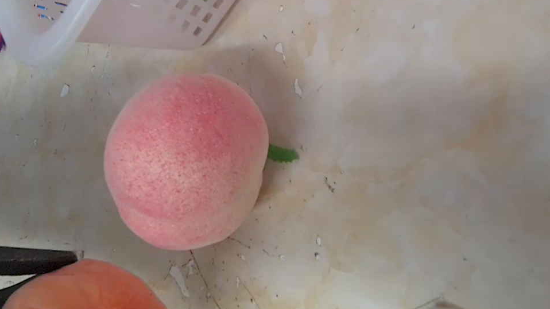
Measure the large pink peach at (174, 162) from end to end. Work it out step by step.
True span ~ 7.3 cm
Opposite edges: (104, 162), (264, 162)
Span in the image = 264 - 104 = 160 px
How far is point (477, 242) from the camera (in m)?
0.167
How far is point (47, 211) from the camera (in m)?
0.330
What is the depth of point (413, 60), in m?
0.194
